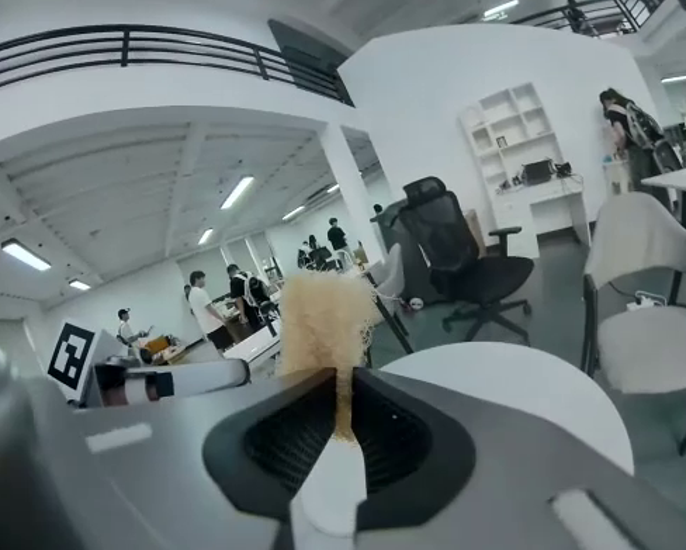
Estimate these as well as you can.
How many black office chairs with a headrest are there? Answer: There is one black office chair with a headrest.
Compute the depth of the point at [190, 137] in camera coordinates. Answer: The point at [190, 137] appears at a camera distance of 1.46 meters.
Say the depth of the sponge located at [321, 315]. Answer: In camera coordinates, the sponge located at [321, 315] has a depth of 0.11 meters.
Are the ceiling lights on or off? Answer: Switched on
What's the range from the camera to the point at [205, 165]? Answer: The point at [205, 165] has a depth from the camera of 2.14 meters.
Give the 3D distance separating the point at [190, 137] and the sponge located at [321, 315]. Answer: The point at [190, 137] and the sponge located at [321, 315] are 2.27 meters apart.
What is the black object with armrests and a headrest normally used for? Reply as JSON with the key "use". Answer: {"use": "sitting on, usually at a desk"}
